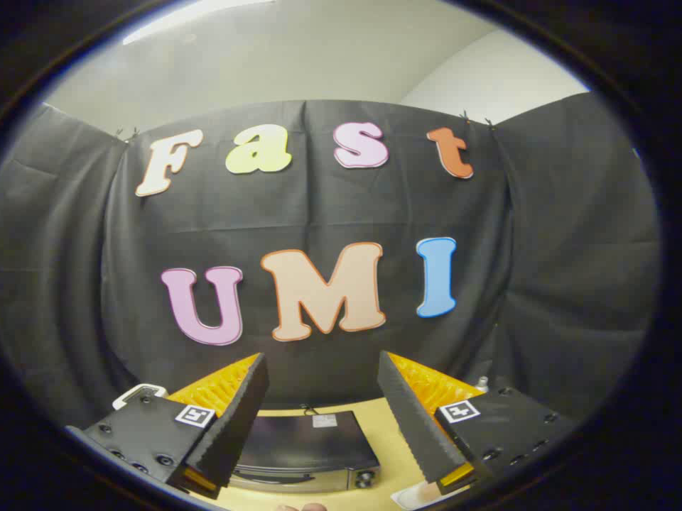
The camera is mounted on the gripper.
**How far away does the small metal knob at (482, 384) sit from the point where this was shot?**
Approximately 48.8 cm

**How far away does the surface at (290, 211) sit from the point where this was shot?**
Approximately 72.4 cm

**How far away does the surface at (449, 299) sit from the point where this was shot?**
Approximately 80.9 cm

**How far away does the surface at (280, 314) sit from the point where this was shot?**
Approximately 68.5 cm

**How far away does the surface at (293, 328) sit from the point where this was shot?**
Approximately 68.4 cm

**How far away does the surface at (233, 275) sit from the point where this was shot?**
Approximately 67.1 cm

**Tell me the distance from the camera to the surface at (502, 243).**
Approximately 90.1 cm

